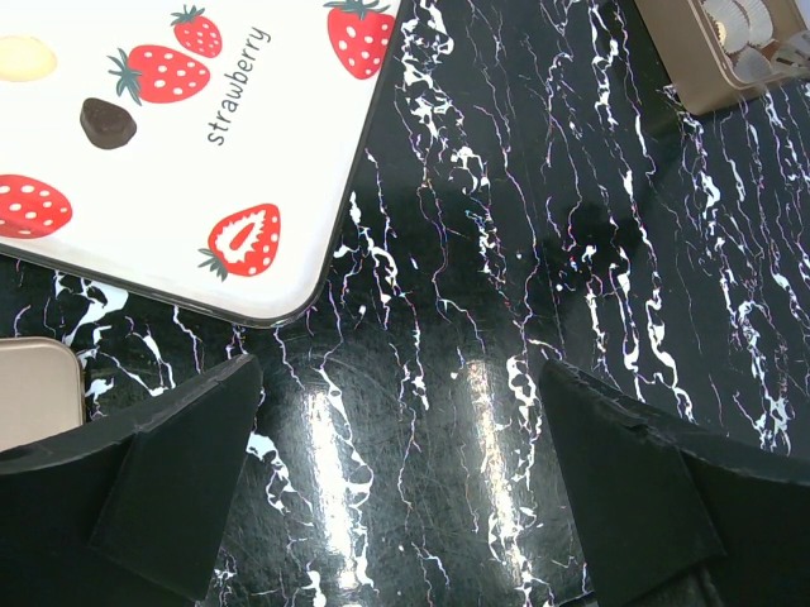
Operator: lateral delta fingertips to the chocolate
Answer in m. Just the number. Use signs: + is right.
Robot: -0.201
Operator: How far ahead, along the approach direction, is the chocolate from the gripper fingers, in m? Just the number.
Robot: 0.224
